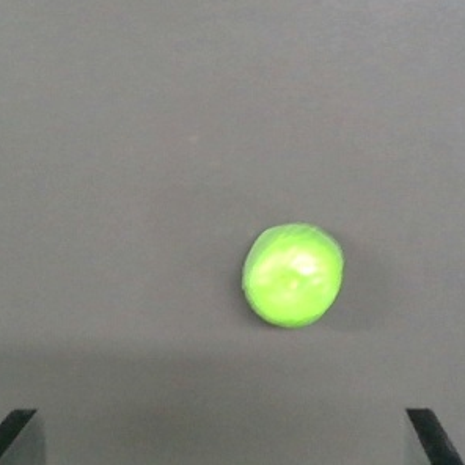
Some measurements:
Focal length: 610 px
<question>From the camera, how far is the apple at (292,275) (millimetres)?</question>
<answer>I'd say 409 mm.</answer>
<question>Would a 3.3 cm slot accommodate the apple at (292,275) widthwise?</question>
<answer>no</answer>
